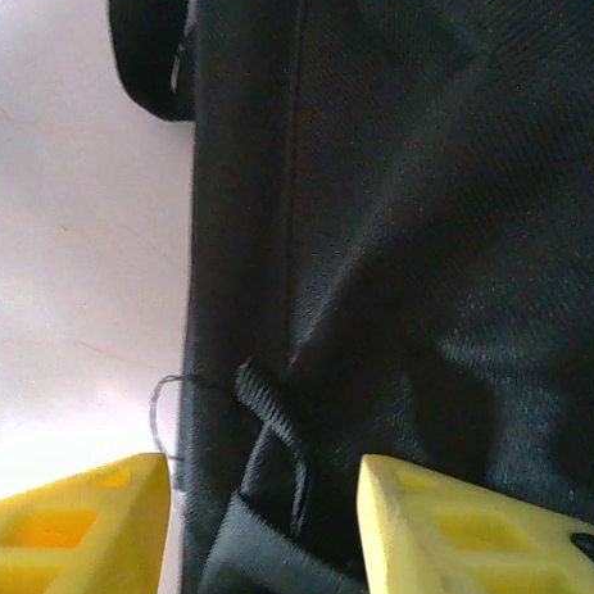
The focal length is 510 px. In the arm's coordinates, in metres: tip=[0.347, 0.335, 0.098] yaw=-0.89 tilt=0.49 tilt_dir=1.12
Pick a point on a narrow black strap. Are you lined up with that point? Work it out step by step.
Narrow black strap: pixel (148, 18)
Spot straight below the gripper: (281, 449)
Error right in the picture ≈ -0.051 m
Error up in the picture ≈ 0.120 m
Picture right, in the arm's axes = (cos(yaw), sin(yaw)) = (cos(-0.89), sin(-0.89)) = (0.629, -0.777)
Picture up, in the arm's axes = (-sin(yaw), cos(yaw)) = (0.777, 0.629)
Move = error right × picture right + error up × picture up = -0.051 × (0.629, -0.777) + 0.120 × (0.777, 0.629) = (0.061, 0.115) m
Goal = tip + move = (0.347, 0.335) + (0.061, 0.115) = (0.408, 0.450) m
Distance to move = √(0.061² + 0.115²) = 0.130 m
Lined up (within 0.02 m)? 0.130 ≥ 0.02, so no
